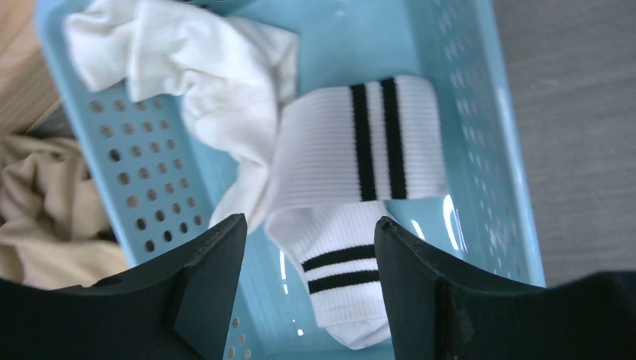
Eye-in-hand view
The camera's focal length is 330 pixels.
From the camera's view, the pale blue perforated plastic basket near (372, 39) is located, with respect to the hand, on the right.
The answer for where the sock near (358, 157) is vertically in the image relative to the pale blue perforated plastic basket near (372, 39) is down.
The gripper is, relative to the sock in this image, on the left.
